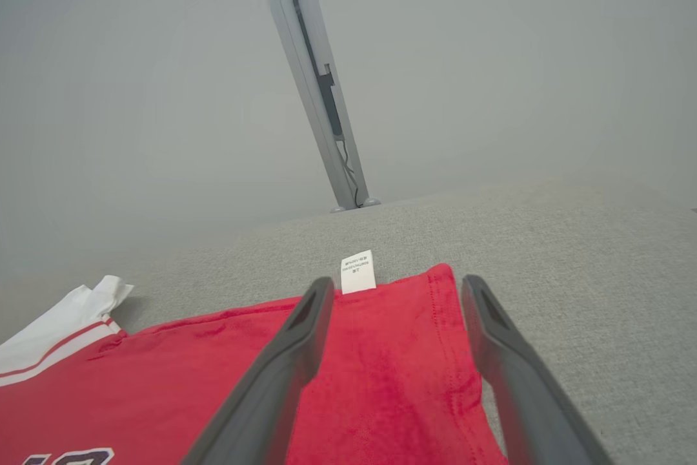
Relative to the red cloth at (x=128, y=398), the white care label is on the right in the image.
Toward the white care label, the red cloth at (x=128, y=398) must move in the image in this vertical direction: up.
